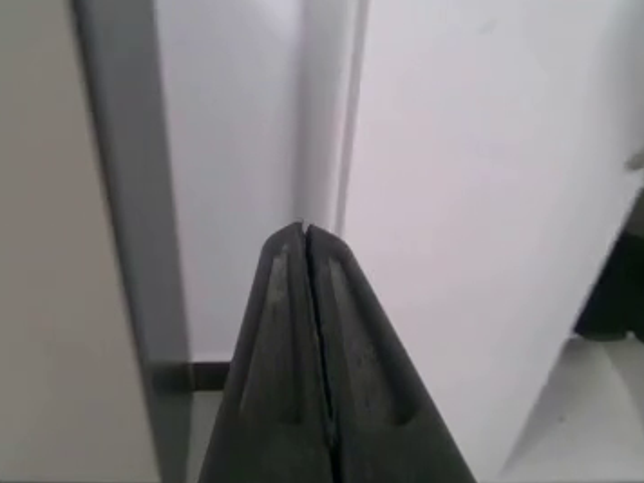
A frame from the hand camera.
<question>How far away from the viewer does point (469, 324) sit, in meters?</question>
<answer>~0.598m.</answer>
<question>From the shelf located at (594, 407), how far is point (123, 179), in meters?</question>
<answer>~0.766m.</answer>
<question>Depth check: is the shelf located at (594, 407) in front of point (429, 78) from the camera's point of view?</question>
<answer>Nope.</answer>
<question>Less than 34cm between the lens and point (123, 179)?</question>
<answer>Nope.</answer>
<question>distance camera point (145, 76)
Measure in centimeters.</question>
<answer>~57.8cm.</answer>
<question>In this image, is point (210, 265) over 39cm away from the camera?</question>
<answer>Yep.</answer>
